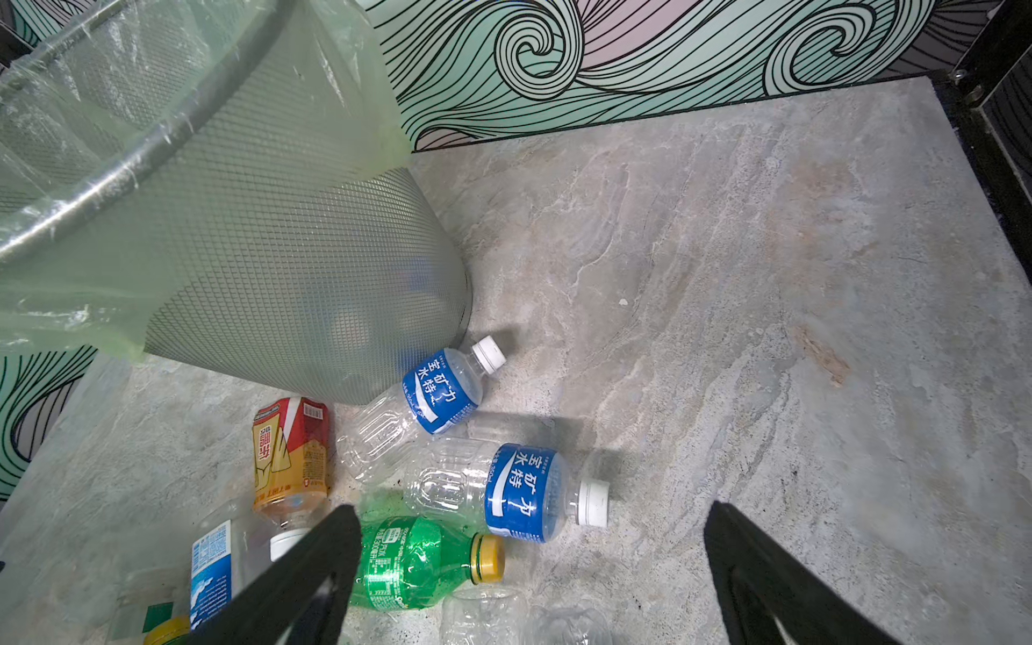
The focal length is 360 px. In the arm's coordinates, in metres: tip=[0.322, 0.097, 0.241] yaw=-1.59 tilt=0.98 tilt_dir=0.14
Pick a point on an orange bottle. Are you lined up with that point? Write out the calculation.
Orange bottle: at (291, 453)
Where the gripper would land if lowered vertically: (591, 525)
Offset right in the picture ≈ -0.274 m
Offset up in the picture ≈ 0.059 m
Picture right, in the arm's axes = (cos(yaw), sin(yaw)) = (cos(-1.59), sin(-1.59)) = (-0.019, -1.000)
Picture up, in the arm's axes = (-sin(yaw), cos(yaw)) = (1.000, -0.019)
Move = offset right · picture right + offset up · picture up = -0.274 · (-0.019, -1.000) + 0.059 · (1.000, -0.019) = (0.064, 0.273) m
Goal = tip + move = (0.322, 0.097) + (0.064, 0.273) = (0.386, 0.370) m
Length of the move = √(0.064² + 0.273²) = 0.280 m
Lined up (within 0.02 m)? 0.280 ≥ 0.02, so no
